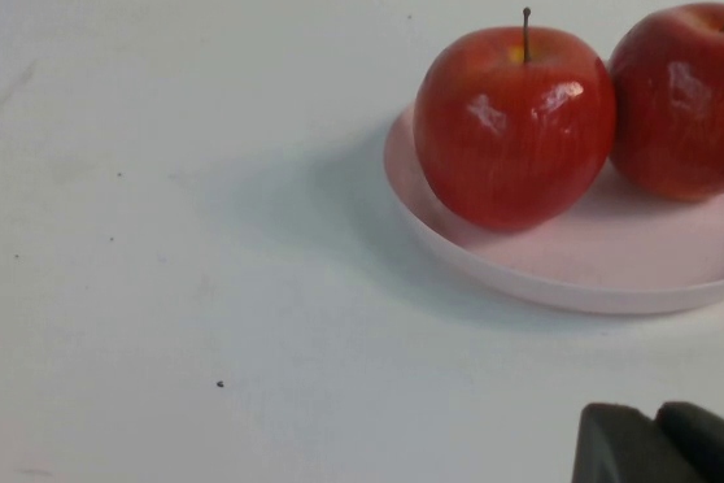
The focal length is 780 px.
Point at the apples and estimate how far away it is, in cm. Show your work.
Pixel: (514, 123)
Opposite edges: (421, 170), (609, 76)
Span in pixels = √((609 - 421)² + (170 - 76)²) = 210 px
Physical span ≈ 8.1 cm
Distance from the camera = focal length · physical span / span in pixels = 780 · 8.1 / 210 = 30.1 cm
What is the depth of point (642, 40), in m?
0.314
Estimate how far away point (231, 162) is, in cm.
40.0
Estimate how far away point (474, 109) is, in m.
0.294
